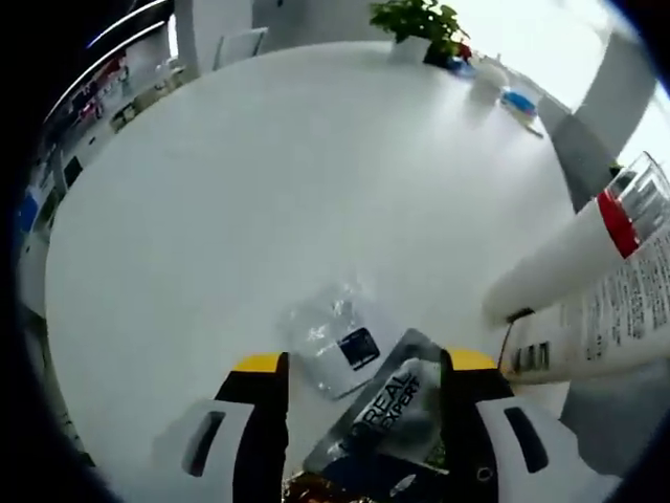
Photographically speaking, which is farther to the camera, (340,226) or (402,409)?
(340,226)

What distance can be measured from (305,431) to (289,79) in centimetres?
57.5

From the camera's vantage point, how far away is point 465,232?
18.7 cm

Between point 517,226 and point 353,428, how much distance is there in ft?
0.82

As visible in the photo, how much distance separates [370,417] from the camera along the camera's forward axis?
110mm

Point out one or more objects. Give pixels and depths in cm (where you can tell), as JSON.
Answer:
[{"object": "clear sachet", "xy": [335, 337]}, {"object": "white printed tube", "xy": [607, 326]}, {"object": "white table", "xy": [262, 189], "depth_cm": 18.6}]

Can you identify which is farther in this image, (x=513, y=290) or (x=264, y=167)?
(x=264, y=167)

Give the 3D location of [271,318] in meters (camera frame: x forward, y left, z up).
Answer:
(0.135, 0.056, -0.040)

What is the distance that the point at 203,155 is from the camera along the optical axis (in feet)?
0.68

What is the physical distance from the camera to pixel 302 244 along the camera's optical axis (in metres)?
0.16

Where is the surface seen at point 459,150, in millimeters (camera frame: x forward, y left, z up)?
(257, -141, 149)

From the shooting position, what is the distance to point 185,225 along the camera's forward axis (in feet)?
0.53

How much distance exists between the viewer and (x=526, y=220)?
211 mm

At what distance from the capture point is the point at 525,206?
0.22 meters

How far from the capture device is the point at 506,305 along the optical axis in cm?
13.3

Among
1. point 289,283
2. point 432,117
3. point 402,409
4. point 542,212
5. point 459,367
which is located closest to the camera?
point 459,367

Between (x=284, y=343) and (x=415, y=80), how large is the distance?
636 mm

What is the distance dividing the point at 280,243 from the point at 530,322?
17.7cm
